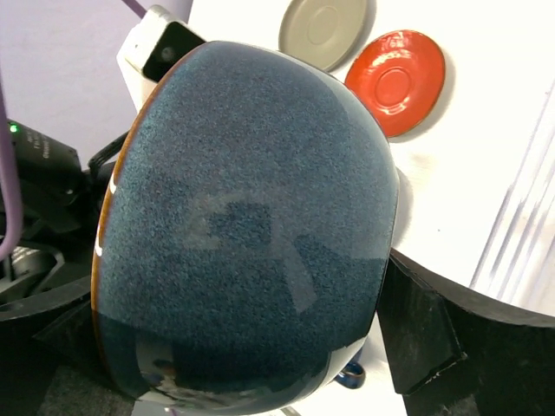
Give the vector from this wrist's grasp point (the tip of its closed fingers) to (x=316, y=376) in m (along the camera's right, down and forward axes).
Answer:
(0.014, 0.028, -0.056)

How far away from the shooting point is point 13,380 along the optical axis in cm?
6.2

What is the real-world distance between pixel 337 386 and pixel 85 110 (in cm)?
64.6

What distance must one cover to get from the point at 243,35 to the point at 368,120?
552 millimetres

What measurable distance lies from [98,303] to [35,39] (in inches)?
27.10

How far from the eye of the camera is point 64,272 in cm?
25.1

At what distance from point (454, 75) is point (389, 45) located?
0.266 feet

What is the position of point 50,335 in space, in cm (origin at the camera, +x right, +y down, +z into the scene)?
(-4.8, 2.7, 6.9)

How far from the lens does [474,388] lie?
6.7 cm

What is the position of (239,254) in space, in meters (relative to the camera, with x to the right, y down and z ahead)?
(-0.010, 0.011, 0.079)

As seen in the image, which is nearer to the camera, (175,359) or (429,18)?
(175,359)

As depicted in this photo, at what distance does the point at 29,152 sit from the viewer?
20.2 cm

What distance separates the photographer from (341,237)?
88 millimetres

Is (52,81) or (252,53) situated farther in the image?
(52,81)

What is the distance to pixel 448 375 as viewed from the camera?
0.251ft

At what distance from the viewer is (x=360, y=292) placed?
0.09 m

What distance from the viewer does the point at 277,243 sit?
82 mm

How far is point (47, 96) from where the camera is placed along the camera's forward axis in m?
0.60

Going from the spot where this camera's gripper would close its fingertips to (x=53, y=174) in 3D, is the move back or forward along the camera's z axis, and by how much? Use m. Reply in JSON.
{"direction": "forward", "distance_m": 0.064}

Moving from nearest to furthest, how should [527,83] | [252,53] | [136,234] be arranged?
[136,234] → [252,53] → [527,83]

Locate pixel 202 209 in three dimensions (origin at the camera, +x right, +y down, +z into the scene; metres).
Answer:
(-0.019, 0.001, 0.077)

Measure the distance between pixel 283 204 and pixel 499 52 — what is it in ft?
1.15

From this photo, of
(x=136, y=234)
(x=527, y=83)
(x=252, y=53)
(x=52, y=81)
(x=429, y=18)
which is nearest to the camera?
(x=136, y=234)

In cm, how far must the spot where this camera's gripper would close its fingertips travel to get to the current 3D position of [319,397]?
35.5

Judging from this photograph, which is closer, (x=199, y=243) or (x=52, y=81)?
(x=199, y=243)

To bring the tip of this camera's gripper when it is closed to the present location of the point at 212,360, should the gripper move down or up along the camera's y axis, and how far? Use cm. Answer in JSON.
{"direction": "down", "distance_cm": 1.8}
